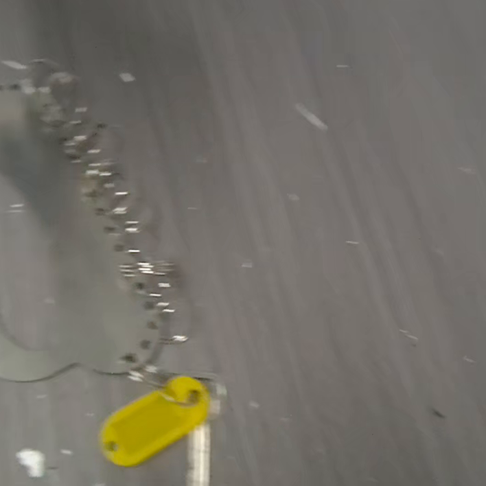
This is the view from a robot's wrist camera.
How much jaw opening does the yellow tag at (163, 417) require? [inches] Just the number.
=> 1
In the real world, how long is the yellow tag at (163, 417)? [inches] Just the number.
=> 2
